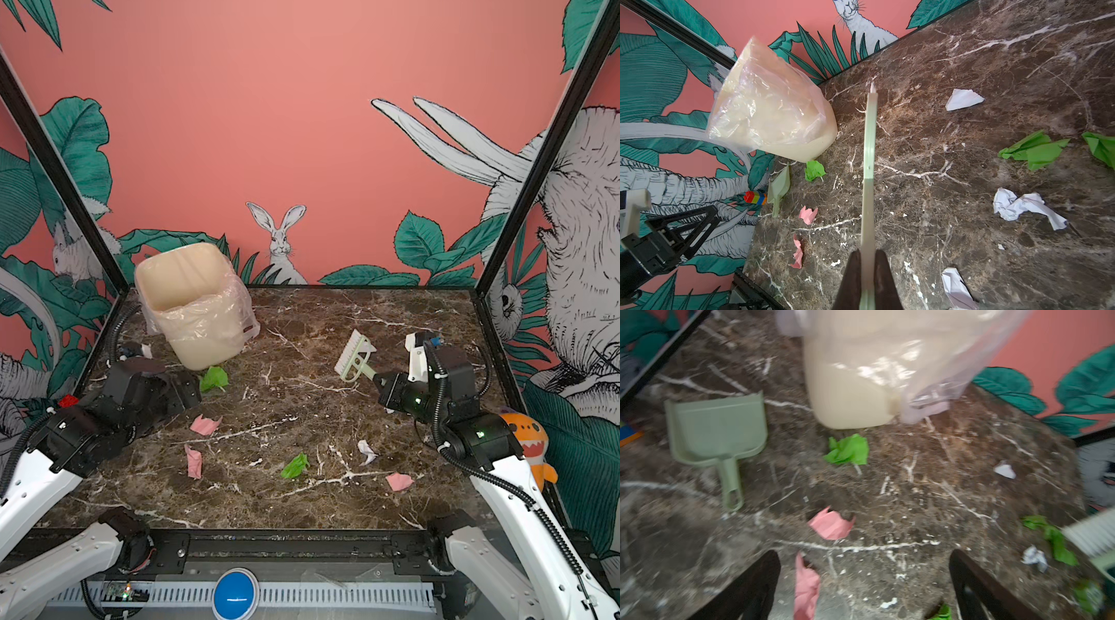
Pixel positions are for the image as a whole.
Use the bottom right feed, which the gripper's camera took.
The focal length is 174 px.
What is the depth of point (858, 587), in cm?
28.4
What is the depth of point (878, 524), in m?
0.325
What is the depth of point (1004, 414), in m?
0.544
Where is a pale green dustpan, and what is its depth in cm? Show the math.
Pixel: (719, 428)
Edges: (714, 399), (724, 508)
Size in pixels = √((724 - 714)² + (508 - 399)²) = 109 px
Actual size ≈ 17.3 cm
Depth = focal length · actual size / size in pixels = 174 · 17.3 / 109 = 27.6 cm
